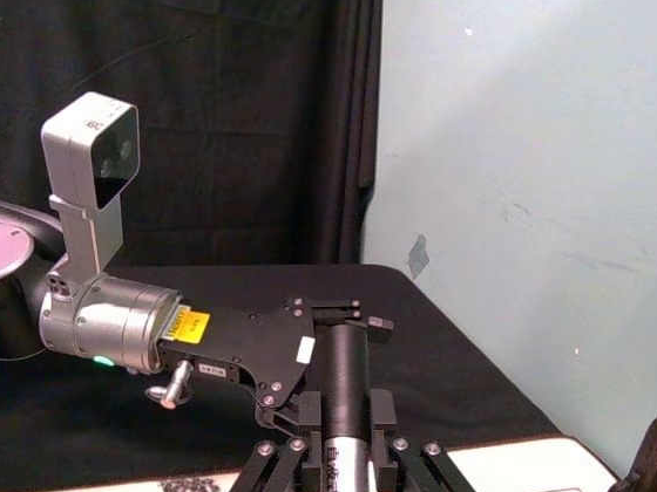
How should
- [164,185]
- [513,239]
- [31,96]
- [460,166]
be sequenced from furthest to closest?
1. [164,185]
2. [31,96]
3. [460,166]
4. [513,239]

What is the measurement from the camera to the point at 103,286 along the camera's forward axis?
0.325 m

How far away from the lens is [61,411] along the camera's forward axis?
438 mm

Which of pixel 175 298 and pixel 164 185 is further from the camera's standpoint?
pixel 164 185

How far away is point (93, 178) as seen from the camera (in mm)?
247

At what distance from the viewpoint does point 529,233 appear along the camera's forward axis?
527mm

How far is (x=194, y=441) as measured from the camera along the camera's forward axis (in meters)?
0.414

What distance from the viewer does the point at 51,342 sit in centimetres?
31.6

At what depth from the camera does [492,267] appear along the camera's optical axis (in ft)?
1.964

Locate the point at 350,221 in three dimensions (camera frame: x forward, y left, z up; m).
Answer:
(1.037, -0.049, 0.053)

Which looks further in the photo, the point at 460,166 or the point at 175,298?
the point at 460,166

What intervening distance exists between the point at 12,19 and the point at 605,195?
0.945 metres

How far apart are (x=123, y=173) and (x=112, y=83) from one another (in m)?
0.737

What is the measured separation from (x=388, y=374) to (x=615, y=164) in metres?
0.311

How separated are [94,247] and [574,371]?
17.91 inches

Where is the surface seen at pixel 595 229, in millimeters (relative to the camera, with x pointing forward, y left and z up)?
(436, -254, 16)

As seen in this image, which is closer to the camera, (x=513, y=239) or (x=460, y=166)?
(x=513, y=239)

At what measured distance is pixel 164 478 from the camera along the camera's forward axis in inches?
14.84

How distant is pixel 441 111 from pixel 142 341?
0.565m

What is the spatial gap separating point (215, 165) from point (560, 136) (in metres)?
0.747

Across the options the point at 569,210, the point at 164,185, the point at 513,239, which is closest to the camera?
the point at 569,210

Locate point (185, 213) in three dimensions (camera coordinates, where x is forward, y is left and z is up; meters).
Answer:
(1.051, 0.325, 0.073)

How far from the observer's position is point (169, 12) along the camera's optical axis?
34.84 inches
